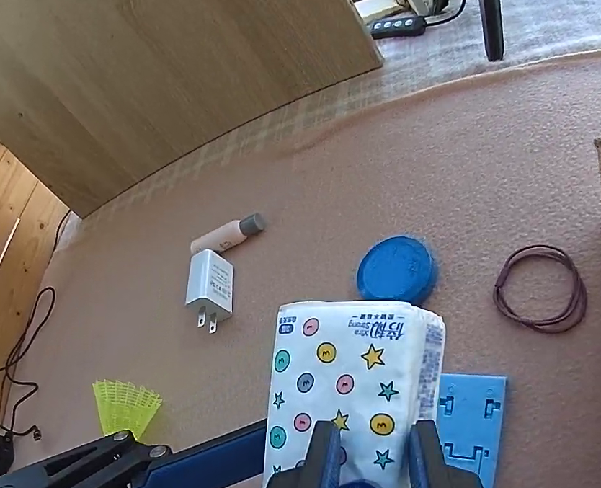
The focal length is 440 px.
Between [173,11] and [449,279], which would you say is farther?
[173,11]

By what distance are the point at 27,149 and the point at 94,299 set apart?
0.952 feet

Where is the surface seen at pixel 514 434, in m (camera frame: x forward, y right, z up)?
(0.184, 0.103, -0.091)

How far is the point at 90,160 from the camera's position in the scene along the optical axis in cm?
59.8

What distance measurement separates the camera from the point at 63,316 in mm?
565

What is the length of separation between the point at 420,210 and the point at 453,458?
0.538 feet

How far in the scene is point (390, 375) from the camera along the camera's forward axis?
117mm

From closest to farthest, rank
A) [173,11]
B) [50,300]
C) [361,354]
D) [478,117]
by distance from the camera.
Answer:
[361,354] < [478,117] < [173,11] < [50,300]

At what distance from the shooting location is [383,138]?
35.4 centimetres

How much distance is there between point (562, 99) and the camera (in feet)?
0.897

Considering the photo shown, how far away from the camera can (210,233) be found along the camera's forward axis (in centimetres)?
38.9

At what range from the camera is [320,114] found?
432 mm

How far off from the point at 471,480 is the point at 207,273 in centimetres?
28.2

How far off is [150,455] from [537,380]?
0.598 feet

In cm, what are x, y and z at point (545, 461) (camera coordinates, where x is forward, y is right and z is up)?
(16.8, 11.4, -10.1)

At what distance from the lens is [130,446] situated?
0.512 ft
